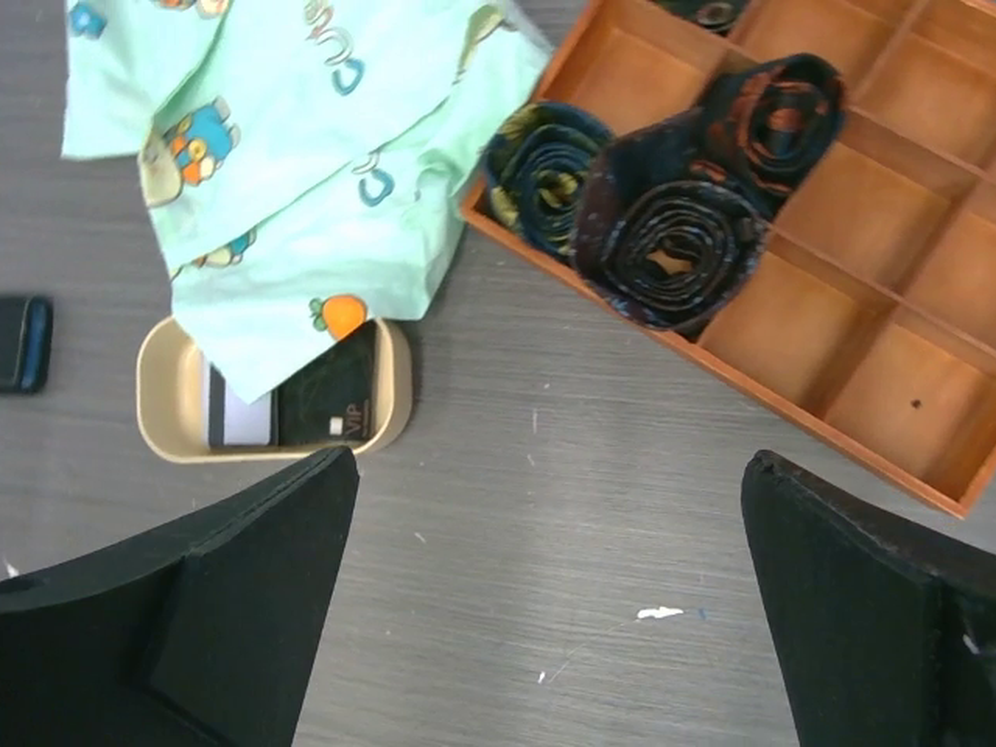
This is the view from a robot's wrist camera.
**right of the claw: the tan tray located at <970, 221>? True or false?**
true

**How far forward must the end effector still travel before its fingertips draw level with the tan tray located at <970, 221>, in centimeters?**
About 25 centimeters along the axis.

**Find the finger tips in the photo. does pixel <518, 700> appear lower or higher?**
In the photo, pixel <518, 700> appears lower than the finger tips.

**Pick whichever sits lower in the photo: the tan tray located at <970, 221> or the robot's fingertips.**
In the photo, the robot's fingertips appear lower than the tan tray located at <970, 221>.

